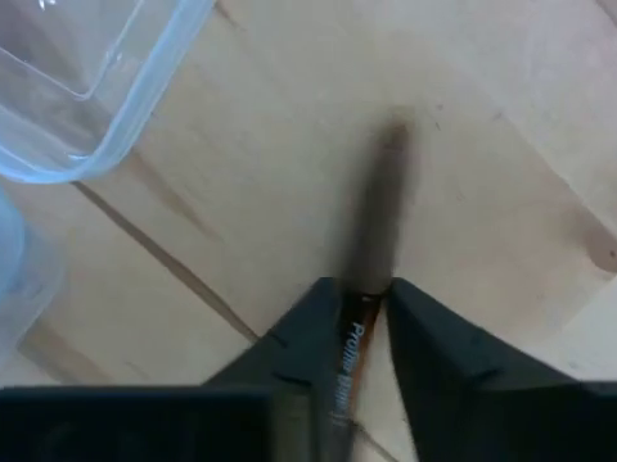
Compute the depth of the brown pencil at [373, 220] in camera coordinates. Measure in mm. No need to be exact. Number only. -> 100
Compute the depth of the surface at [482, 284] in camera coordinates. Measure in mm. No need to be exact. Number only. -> 104
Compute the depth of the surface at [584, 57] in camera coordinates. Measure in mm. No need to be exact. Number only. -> 97
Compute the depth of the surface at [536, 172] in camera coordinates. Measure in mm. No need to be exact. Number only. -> 101
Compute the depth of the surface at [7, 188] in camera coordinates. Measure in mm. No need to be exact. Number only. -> 97
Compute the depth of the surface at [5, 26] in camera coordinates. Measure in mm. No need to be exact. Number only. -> 92
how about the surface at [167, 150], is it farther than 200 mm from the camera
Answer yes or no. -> No
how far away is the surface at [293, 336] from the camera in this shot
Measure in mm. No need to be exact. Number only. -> 72
